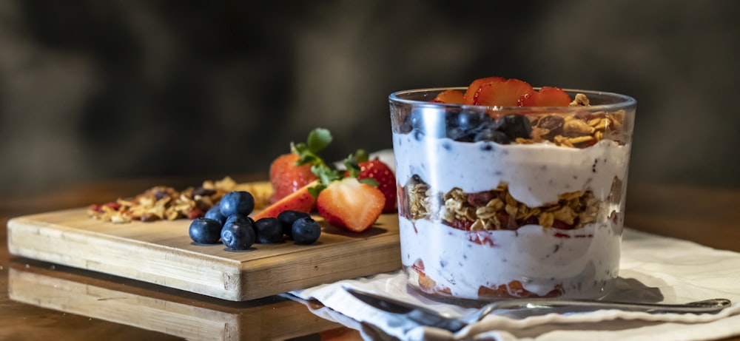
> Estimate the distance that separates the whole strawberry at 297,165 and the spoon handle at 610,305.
21.4 cm
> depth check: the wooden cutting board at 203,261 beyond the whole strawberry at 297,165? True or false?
False
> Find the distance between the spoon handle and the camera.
50.1 cm
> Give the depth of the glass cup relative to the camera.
50.2 cm
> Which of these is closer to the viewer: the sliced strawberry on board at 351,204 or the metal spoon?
The metal spoon
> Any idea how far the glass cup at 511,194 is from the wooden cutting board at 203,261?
13.4 cm
